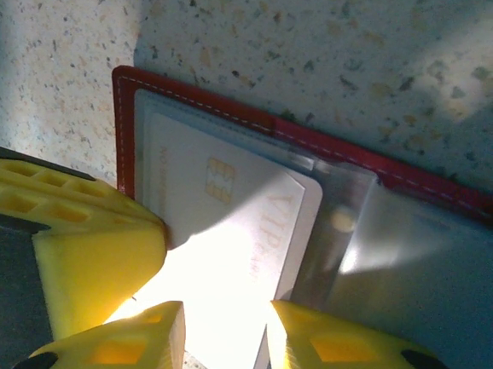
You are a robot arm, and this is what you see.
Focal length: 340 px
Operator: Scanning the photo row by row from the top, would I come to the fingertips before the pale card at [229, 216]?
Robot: No.
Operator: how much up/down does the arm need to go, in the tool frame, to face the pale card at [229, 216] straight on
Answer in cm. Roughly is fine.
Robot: 3 centimetres up.
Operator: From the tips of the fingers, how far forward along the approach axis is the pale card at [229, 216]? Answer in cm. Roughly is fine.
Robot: 1 centimetre.
